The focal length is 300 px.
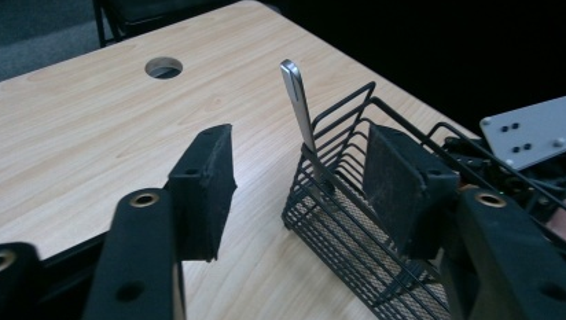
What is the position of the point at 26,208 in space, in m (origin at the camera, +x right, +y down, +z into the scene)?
(-0.233, 0.044, 0.268)

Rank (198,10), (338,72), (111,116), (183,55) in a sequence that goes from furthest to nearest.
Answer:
(198,10) → (338,72) → (183,55) → (111,116)

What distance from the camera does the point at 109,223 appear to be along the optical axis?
0.27 meters

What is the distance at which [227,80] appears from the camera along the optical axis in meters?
0.41

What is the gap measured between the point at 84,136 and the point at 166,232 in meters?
0.33

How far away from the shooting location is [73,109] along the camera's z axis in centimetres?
34.3

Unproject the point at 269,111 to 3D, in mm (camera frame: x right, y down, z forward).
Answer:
(-17, -62, 387)

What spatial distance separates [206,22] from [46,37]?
140.4cm

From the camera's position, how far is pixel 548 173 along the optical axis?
0.22 meters

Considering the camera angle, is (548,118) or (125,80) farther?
(125,80)

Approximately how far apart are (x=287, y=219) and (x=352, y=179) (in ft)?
0.32

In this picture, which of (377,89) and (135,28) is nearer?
(377,89)

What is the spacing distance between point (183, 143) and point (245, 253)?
145 mm

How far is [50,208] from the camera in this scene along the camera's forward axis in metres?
0.27

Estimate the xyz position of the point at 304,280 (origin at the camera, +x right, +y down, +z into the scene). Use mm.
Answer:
(19, 108, 266)

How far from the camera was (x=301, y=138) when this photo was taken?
14.49 inches

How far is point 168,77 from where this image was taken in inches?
15.73

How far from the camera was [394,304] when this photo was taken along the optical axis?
0.854 ft

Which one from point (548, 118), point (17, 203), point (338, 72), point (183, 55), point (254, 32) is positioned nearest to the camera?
point (548, 118)

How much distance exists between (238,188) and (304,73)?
223mm

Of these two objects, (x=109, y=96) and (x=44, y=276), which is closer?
(x=44, y=276)

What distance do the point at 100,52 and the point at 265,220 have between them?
0.33 metres

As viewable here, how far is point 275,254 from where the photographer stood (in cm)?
27.6
